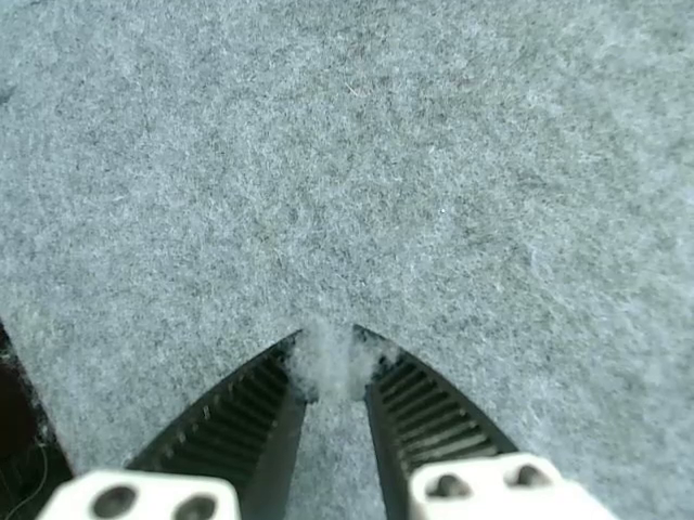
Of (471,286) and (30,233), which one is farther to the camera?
(30,233)

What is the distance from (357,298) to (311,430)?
39 millimetres

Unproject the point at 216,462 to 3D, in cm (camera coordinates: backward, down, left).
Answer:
(-8.6, 3.5, 2.3)

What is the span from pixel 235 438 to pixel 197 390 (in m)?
0.06

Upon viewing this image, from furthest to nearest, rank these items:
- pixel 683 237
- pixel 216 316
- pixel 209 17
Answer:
pixel 209 17 > pixel 216 316 > pixel 683 237

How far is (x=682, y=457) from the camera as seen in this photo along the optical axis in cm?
11.8

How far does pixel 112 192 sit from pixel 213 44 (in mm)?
61

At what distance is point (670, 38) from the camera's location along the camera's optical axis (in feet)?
0.44

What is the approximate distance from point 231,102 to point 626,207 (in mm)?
123

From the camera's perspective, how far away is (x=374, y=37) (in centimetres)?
15.5

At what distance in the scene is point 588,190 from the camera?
0.436 feet

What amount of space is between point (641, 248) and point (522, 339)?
0.04 meters

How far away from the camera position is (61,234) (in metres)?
0.17

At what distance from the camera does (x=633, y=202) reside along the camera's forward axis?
0.13 meters

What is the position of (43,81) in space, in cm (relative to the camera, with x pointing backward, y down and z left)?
(-18.4, -6.7, 11.4)

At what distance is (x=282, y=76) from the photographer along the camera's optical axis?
6.32 inches

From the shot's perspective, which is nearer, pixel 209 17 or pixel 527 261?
pixel 527 261

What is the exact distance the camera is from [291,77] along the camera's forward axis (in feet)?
0.52

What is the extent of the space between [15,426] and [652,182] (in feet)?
0.67

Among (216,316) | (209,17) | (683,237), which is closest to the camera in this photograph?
(683,237)

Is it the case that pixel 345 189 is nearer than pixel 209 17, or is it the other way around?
pixel 345 189

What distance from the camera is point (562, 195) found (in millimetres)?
134

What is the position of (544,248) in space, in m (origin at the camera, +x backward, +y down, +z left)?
(-0.133, -0.003, -0.054)
